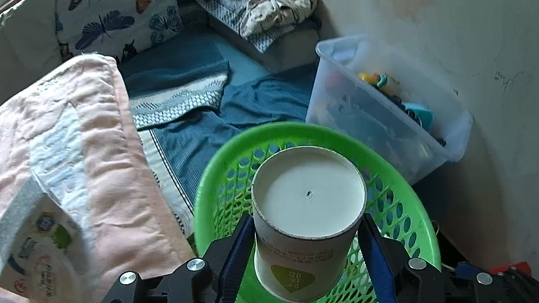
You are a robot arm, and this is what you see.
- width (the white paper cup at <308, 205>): 4.6 centimeters
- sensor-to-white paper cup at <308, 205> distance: 10.0 centimeters
